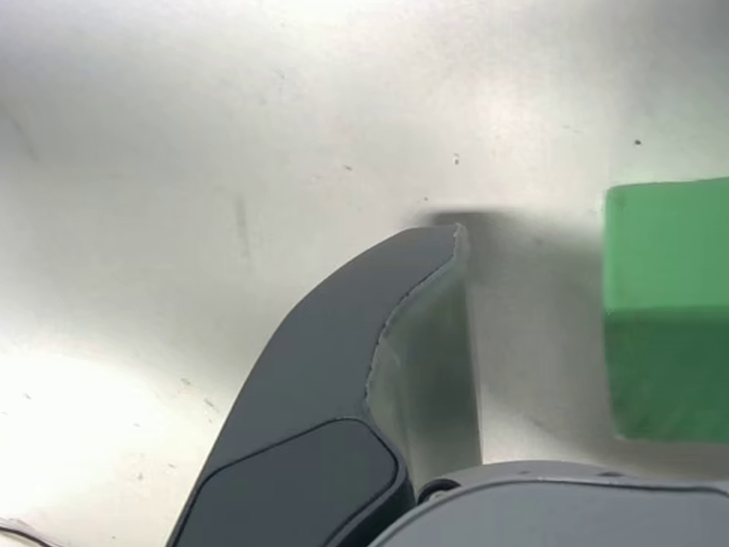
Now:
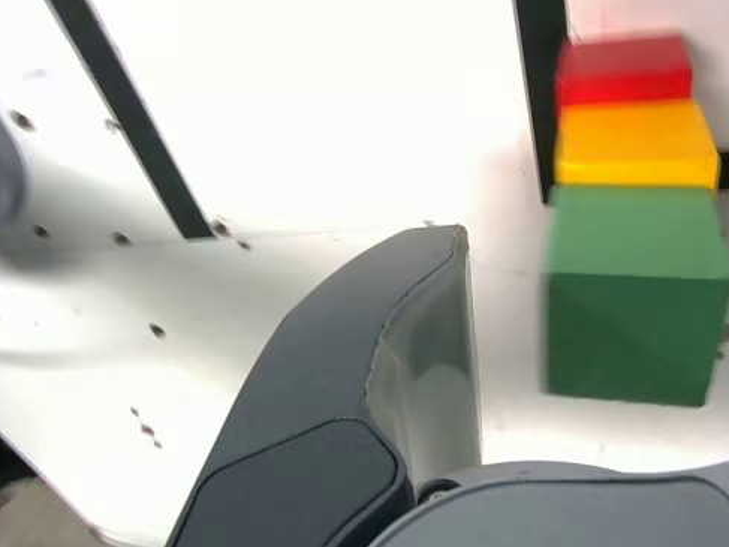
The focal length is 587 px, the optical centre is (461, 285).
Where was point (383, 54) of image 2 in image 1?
out of view
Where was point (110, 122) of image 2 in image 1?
out of view
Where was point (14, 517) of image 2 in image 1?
out of view
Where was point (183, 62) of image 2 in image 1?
out of view
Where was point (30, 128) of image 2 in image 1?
out of view
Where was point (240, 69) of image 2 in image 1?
out of view
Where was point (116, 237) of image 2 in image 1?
out of view
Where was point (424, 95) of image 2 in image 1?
out of view
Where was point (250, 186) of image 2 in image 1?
out of view
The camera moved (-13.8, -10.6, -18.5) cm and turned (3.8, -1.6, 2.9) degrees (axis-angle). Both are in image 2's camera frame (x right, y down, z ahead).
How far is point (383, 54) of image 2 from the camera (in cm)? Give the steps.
Same point in image 1: out of view, so can't triangulate
Estimated depth: about 22.6 cm
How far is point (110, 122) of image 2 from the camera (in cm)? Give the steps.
Same point in image 1: out of view, so can't triangulate
Estimated depth: about 27.0 cm
